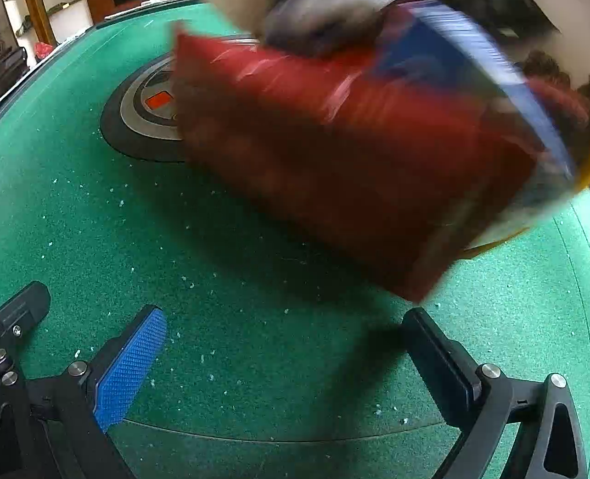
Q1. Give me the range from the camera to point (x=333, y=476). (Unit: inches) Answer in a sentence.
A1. In camera coordinates, point (x=333, y=476) has a depth of 3.2in.

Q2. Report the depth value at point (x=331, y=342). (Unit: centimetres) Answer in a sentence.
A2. From the viewpoint of this photo, point (x=331, y=342) is 10.8cm away.

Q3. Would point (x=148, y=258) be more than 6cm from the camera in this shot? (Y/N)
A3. Y.

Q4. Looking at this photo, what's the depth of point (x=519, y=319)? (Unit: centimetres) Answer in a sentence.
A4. The z-distance from the camera to point (x=519, y=319) is 11.5cm.

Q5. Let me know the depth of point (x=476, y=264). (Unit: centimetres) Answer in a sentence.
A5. Measured from the camera, point (x=476, y=264) is 13.2cm away.

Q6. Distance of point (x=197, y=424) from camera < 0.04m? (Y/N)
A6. N.

